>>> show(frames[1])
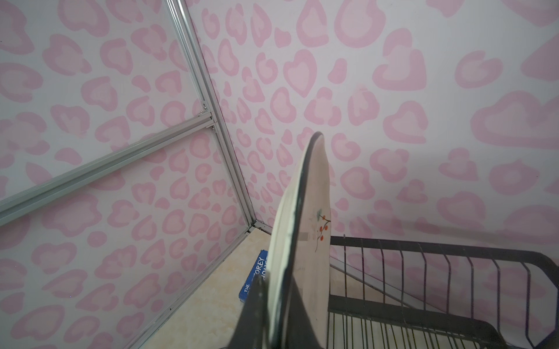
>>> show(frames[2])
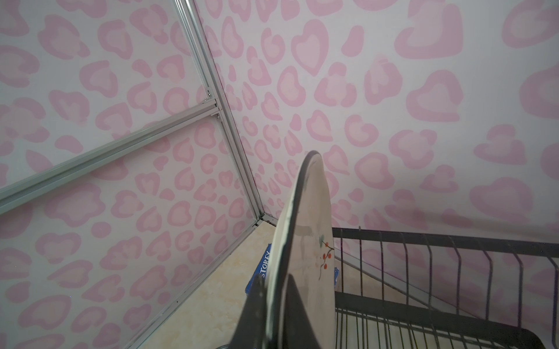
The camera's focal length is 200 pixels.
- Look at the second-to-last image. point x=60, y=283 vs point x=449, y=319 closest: Point x=449, y=319
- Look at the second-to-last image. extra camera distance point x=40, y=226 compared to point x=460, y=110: 122 mm
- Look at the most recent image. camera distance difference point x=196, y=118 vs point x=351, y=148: 130 mm
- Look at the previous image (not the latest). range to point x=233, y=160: 647 mm
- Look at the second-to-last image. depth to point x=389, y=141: 328 mm
